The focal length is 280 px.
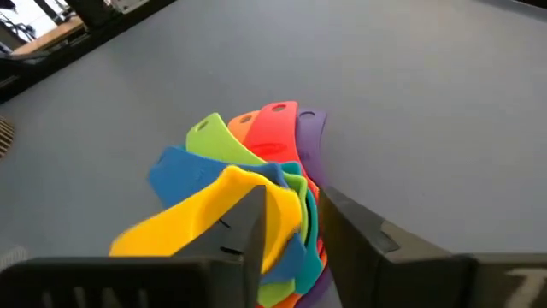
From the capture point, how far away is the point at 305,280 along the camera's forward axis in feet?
0.424

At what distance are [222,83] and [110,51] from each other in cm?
22.9

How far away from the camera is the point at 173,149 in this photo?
185 mm

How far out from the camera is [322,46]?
29.4cm

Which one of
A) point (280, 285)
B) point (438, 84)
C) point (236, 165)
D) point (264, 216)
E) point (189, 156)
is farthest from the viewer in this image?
point (438, 84)

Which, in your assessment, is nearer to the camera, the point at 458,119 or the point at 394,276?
the point at 394,276

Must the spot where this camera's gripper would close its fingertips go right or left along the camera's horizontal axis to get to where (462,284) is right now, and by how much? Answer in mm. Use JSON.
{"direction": "right", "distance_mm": 16}

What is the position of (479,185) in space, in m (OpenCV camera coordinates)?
(0.138, 0.020, 0.183)

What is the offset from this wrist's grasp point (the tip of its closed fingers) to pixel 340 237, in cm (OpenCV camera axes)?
(1.0, 0.6, -2.6)

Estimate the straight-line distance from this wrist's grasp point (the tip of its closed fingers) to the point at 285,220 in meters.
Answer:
0.016

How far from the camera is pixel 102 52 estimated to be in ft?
1.378

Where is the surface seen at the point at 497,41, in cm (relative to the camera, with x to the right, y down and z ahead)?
(19.6, -9.7, 24.0)

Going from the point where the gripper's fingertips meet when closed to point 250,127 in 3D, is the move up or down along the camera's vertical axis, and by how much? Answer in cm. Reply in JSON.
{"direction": "up", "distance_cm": 3.7}

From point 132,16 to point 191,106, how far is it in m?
0.270

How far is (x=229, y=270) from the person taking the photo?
46 millimetres

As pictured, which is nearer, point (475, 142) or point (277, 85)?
point (475, 142)

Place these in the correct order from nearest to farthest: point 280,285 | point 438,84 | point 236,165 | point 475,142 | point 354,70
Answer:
point 280,285 < point 236,165 < point 475,142 < point 438,84 < point 354,70

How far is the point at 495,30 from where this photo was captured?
247 mm

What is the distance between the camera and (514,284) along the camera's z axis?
0.036 m

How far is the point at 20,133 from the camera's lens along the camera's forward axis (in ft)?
1.184

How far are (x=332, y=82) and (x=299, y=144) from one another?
11.1 cm

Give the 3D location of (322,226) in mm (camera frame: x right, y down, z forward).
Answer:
(18, 26, 100)

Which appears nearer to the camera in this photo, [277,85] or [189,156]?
[189,156]

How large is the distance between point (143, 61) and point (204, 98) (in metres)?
0.142

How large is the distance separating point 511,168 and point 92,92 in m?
0.444

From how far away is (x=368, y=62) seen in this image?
0.867ft

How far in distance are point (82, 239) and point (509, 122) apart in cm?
35.2
